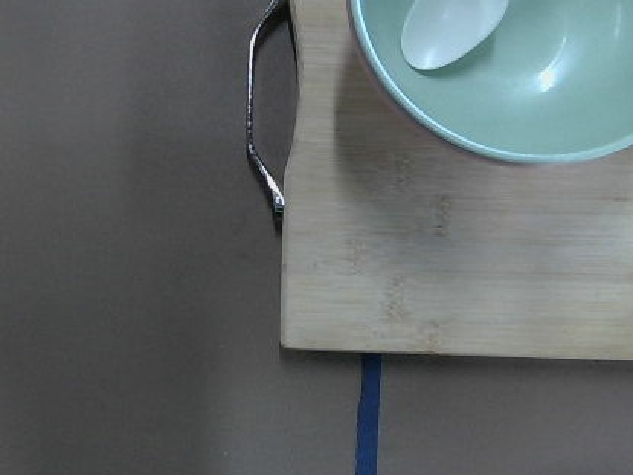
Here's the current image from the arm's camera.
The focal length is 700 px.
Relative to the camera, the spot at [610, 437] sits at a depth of 34.1 cm.
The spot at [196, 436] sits 33.2 cm from the camera.
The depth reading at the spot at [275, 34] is 32.9 cm.
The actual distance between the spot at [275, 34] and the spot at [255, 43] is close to 1.1 cm.
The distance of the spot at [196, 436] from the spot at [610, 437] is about 19.3 cm.
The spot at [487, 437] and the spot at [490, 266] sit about 8.0 cm from each other.
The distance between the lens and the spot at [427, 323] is 32.5 cm.
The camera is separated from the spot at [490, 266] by 32.6 cm.
